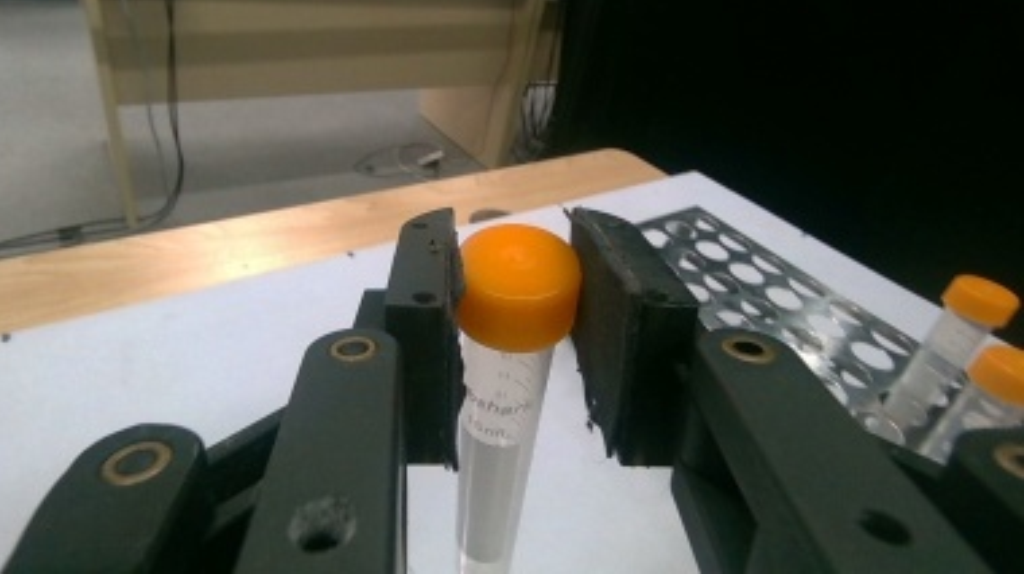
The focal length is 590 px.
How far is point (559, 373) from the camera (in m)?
0.344
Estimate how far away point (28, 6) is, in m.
2.917
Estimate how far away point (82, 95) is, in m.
2.147
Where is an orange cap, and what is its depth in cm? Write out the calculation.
Position in the image: (521, 265)
Edges: (468, 286), (578, 291)
Apparent size = √((578 − 468)² + (291 − 286)²) = 110 px
Actual size ≈ 1.7 cm
Depth = focal length × actual size / apparent size = 590 × 1.7 / 110 = 9.1 cm
